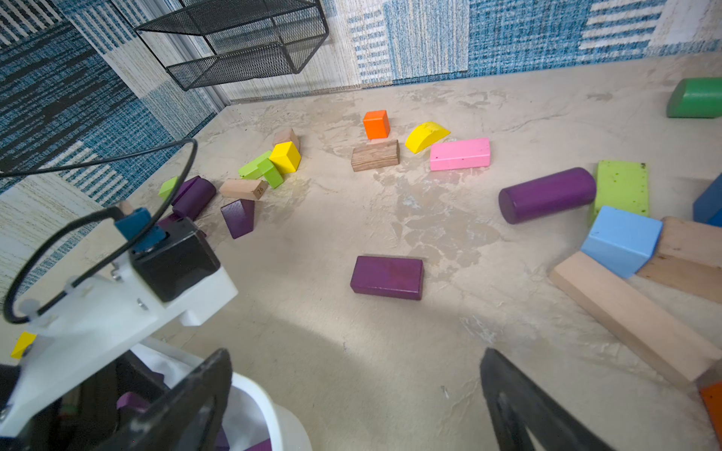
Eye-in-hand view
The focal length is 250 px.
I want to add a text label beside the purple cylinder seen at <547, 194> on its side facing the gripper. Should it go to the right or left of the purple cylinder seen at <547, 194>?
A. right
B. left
B.
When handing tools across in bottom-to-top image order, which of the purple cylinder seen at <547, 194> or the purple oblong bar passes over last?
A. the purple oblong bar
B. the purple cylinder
B.
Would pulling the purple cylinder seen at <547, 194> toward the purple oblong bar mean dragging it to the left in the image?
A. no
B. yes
B.
